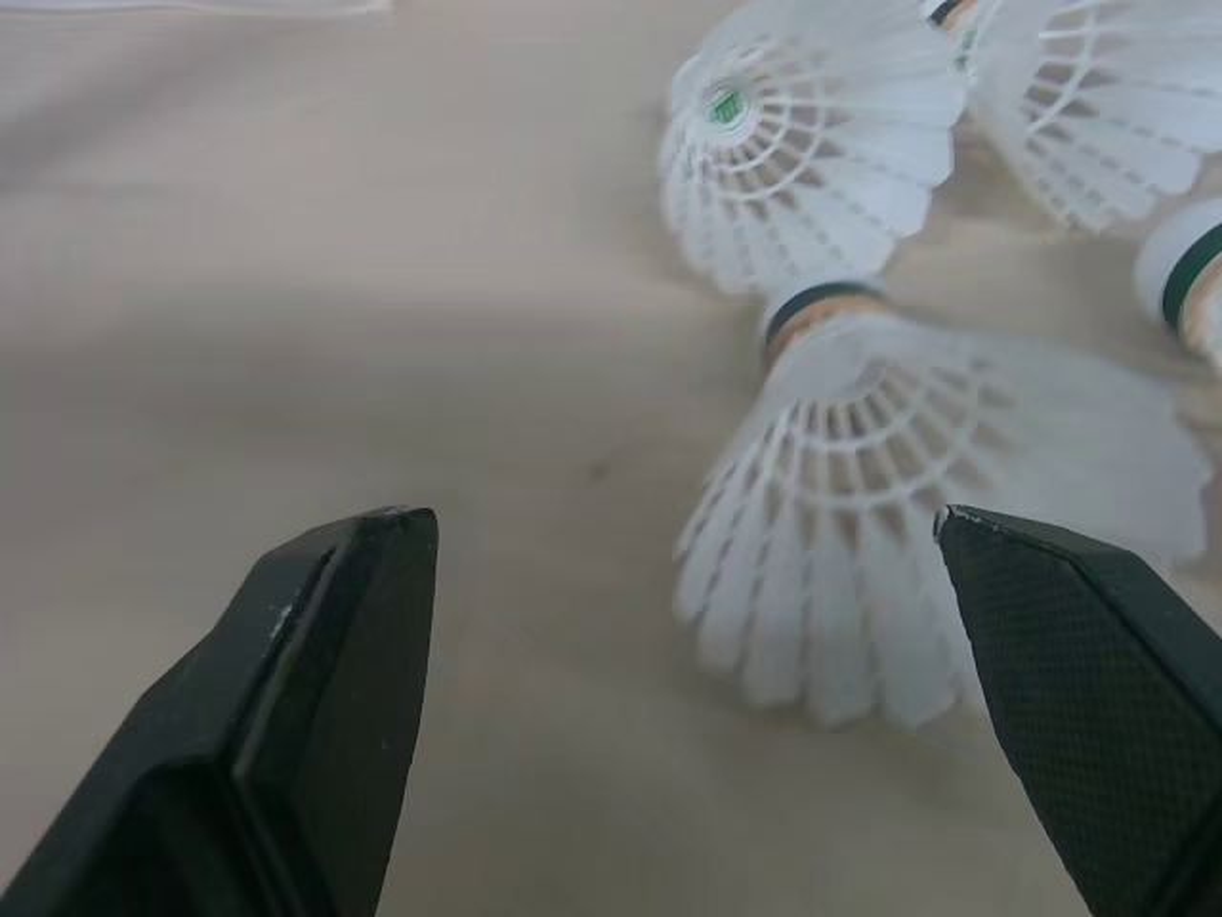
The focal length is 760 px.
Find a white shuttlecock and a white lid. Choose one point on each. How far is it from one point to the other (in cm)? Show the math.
White shuttlecock: pixel (808, 151), depth ≈ 17.7 cm
White lid: pixel (1177, 234), depth ≈ 14.5 cm
Offset across the image ≈ 7.0 cm
Depth offset = 17.7 − 14.5 = 3.2 cm
Distance = √(offset across the image² + depth offset²) = √(7.0² + 3.2²) = 7.7 cm
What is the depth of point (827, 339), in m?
0.14
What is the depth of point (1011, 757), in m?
0.08
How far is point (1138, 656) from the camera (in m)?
0.06
